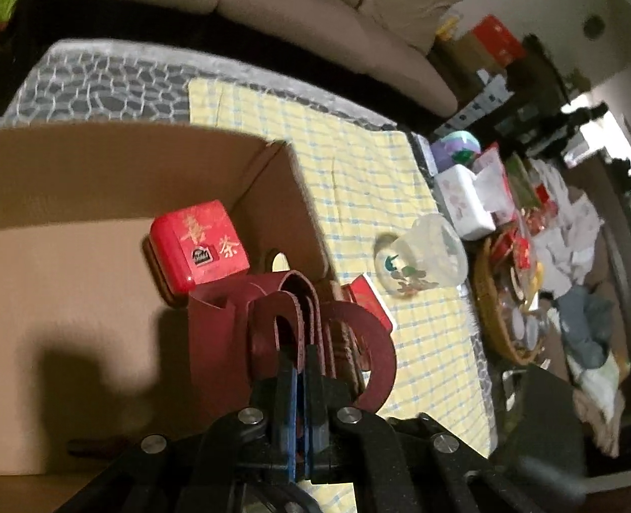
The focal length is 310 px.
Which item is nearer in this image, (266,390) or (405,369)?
(266,390)

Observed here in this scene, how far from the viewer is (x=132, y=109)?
0.333 m

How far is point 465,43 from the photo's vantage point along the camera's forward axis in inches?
64.50

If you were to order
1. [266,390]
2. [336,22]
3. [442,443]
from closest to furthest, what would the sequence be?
[442,443] → [266,390] → [336,22]

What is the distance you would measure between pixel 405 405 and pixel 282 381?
400 millimetres

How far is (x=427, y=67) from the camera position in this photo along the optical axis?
1.315 meters

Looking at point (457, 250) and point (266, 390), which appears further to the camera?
point (457, 250)

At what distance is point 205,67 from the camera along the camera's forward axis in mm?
439

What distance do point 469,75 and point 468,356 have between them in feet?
4.942

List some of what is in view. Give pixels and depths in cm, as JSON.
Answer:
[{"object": "open cardboard box", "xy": [49, 272], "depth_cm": 21.5}, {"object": "glossy red tin", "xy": [200, 247], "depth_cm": 25.5}]

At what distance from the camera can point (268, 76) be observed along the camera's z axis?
0.523 meters

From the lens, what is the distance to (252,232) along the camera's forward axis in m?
0.308

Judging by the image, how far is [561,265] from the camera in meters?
1.233

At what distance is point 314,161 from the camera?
0.489 metres

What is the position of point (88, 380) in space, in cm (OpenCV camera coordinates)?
(-20.2, 10.8, 20.7)

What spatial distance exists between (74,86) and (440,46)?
1834 millimetres

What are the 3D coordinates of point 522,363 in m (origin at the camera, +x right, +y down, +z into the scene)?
(0.506, 0.247, 0.599)

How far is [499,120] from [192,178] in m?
2.550
